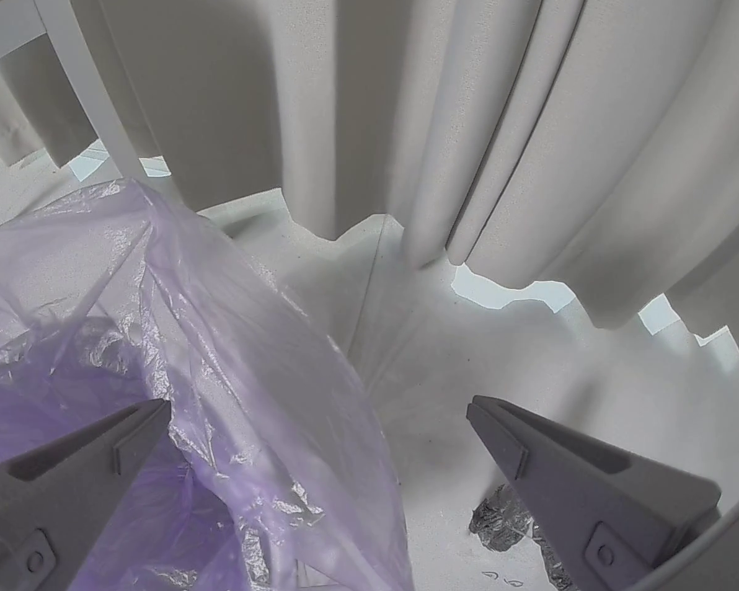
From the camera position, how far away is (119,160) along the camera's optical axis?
0.770 feet

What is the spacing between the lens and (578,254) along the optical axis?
0.381 meters

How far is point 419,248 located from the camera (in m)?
0.407

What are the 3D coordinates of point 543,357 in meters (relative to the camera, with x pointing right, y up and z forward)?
(0.238, -0.088, 0.421)

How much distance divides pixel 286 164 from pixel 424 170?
0.596 feet

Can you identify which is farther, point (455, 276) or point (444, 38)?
point (455, 276)

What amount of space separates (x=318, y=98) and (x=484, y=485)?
443 millimetres

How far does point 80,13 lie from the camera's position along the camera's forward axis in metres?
0.121

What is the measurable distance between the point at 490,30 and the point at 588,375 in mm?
439

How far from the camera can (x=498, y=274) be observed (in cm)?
41.6

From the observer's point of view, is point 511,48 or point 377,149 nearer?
point 511,48

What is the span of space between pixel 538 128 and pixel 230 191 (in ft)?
1.369

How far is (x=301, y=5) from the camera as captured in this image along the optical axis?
190 mm

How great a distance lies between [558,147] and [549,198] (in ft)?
0.191

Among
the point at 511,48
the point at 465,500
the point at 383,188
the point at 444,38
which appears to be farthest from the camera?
the point at 383,188

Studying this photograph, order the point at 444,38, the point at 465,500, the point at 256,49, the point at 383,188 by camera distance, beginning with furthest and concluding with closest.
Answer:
1. the point at 383,188
2. the point at 465,500
3. the point at 256,49
4. the point at 444,38

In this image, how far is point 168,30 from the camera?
213mm

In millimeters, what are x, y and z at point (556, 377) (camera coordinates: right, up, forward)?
(253, -114, 409)

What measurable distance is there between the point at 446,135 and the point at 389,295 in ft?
0.750

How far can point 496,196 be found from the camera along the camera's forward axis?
32.1 cm

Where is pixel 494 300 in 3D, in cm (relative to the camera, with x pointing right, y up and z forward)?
(17.9, -1.0, 45.4)

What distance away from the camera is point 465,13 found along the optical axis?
0.180 metres

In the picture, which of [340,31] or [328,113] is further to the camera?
[328,113]
